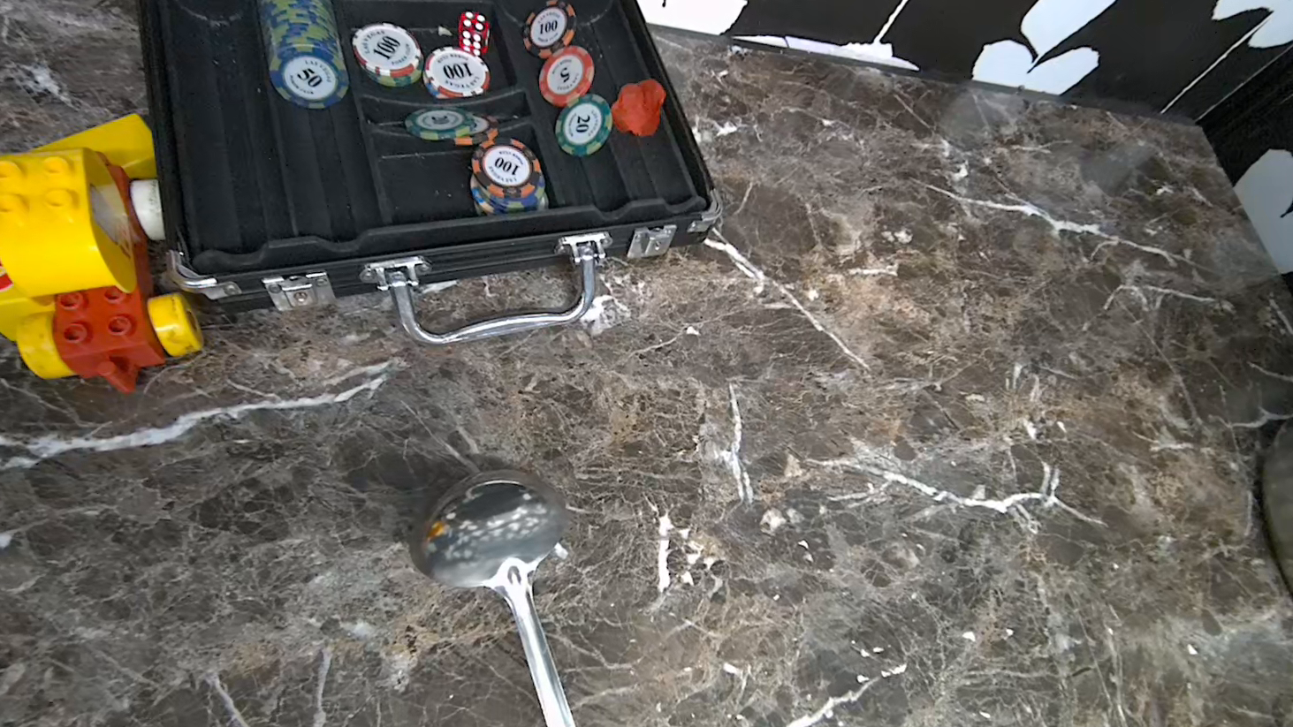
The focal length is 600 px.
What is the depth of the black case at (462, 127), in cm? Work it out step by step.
Real size ≈ 29.6 cm
Opposite edges: (153, 127), (691, 127)
Apparent size = 691 - 153 = 538 px
Distance from the camera = focal length * real size / apparent size = 600 * 29.6 / 538 = 33.0 cm
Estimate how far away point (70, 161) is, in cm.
24.7
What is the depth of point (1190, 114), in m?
0.686
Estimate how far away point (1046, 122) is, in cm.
57.5
